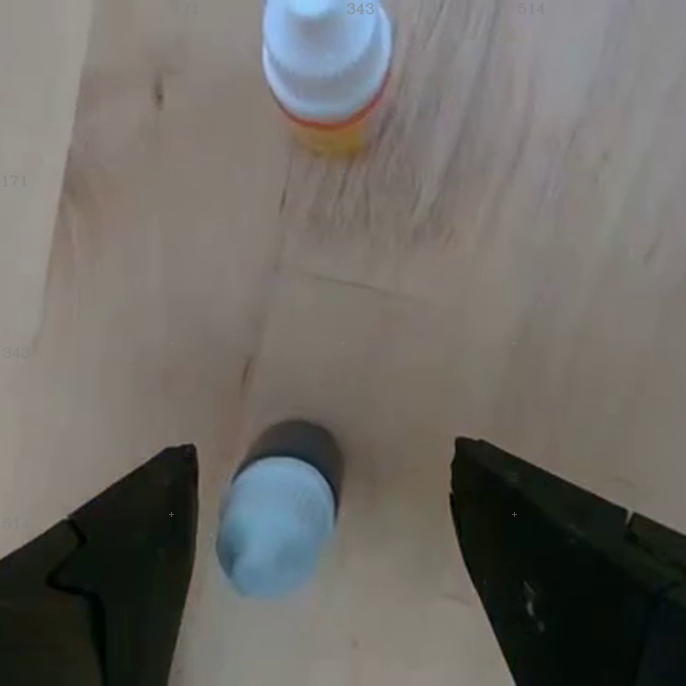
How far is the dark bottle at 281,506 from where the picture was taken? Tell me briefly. Depth: 9 cm.
